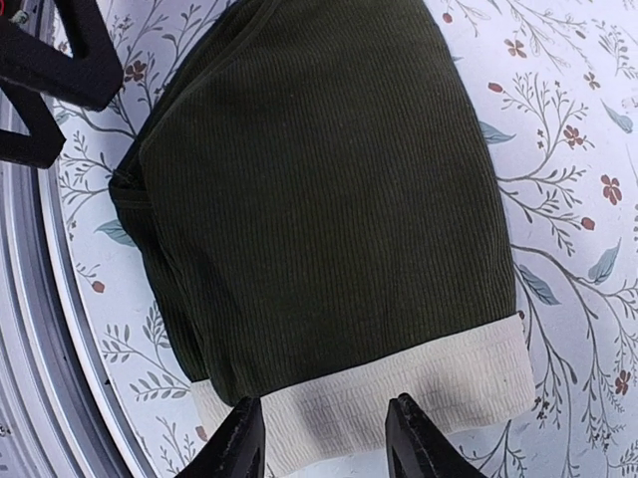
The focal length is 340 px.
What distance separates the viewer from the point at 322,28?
147 millimetres

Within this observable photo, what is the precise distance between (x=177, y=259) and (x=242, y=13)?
0.13 meters

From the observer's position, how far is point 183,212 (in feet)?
0.43

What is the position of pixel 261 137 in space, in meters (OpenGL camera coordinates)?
(-0.025, 0.042, -0.139)

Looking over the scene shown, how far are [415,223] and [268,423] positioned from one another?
0.321 ft

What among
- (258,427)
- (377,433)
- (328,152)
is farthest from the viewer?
(328,152)

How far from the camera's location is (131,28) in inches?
6.53

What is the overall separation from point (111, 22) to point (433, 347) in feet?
0.88

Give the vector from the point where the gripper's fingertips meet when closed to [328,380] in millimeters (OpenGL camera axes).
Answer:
(2, -3, -29)

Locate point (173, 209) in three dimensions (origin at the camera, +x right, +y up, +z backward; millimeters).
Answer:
(-61, 11, -133)

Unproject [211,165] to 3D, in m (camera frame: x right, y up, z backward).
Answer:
(-0.046, 0.030, -0.136)

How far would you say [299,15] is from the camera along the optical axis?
0.487ft

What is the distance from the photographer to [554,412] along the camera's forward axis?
122 mm

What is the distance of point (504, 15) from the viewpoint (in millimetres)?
151

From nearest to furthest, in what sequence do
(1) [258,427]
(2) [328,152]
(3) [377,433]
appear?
(1) [258,427], (3) [377,433], (2) [328,152]

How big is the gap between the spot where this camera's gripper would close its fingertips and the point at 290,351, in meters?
0.04

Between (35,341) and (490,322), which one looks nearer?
(490,322)

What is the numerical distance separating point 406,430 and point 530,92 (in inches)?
6.62

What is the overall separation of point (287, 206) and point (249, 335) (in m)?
0.05

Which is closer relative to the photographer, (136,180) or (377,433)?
(377,433)

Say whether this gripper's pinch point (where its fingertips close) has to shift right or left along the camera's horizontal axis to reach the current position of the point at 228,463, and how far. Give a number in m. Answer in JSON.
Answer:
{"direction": "left", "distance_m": 0.022}

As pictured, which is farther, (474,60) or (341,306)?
(474,60)

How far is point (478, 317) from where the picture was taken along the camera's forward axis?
11.4 centimetres

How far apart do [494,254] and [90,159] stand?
0.20 metres

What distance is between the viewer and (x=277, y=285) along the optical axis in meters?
0.13

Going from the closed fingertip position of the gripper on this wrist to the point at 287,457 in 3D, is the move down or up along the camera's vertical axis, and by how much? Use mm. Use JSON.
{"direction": "down", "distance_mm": 37}

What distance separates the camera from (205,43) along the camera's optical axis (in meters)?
0.15
